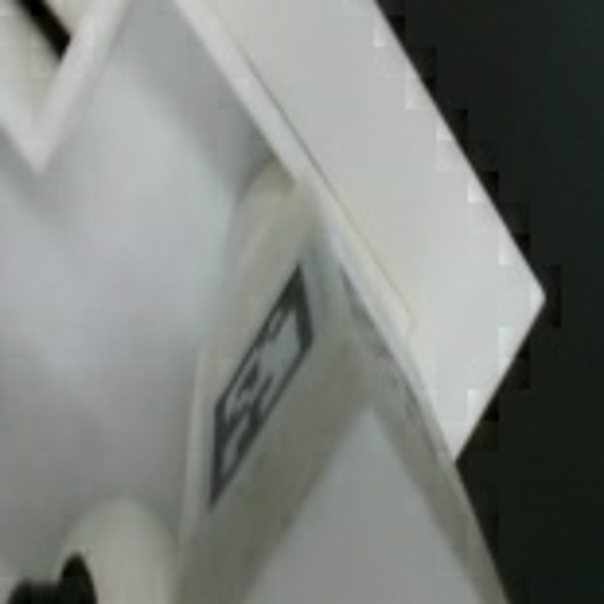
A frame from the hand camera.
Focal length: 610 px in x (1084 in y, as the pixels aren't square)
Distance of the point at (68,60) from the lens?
Roughly 11.8cm from the viewpoint.

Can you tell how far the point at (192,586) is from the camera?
It's 8.0cm away.

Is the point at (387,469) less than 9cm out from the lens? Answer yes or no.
yes

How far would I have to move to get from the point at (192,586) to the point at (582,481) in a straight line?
It's about 13.9cm.

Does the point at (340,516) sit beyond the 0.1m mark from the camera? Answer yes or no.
no

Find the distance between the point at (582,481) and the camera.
17.9cm, roughly.

